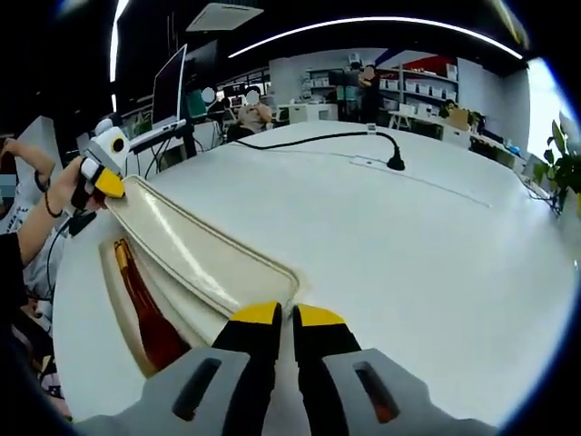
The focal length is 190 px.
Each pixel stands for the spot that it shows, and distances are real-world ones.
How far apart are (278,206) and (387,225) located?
0.128m

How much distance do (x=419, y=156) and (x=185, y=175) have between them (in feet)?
1.833

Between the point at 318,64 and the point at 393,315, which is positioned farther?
the point at 318,64

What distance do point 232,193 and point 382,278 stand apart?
0.229 metres

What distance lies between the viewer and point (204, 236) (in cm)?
16.3

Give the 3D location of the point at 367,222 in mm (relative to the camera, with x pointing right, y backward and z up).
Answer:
(84, -192, -5)

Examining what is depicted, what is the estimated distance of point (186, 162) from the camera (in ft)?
1.589

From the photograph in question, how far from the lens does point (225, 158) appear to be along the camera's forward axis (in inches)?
17.33

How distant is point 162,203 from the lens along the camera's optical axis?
185mm

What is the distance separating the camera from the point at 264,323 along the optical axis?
79 millimetres

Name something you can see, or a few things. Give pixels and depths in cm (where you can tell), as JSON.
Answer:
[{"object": "case tray", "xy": [122, 313]}, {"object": "cream case lid", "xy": [200, 250], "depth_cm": 15.2}, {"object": "monitor", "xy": [170, 86], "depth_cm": 40.0}, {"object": "long brown utensil", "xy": [145, 304], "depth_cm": 10.7}, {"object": "black cable", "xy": [317, 137]}, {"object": "white table", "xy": [390, 245], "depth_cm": 16.0}]

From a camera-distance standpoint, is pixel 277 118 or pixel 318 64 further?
pixel 318 64

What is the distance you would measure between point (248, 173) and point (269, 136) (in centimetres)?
33.6

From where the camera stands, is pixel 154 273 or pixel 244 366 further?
pixel 154 273

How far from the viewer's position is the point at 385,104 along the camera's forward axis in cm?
332.1

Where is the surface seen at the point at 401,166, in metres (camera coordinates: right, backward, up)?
(0.208, -0.298, 0.093)

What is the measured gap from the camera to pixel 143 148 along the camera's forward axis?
15.60 inches

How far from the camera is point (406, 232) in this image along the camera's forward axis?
0.171 m
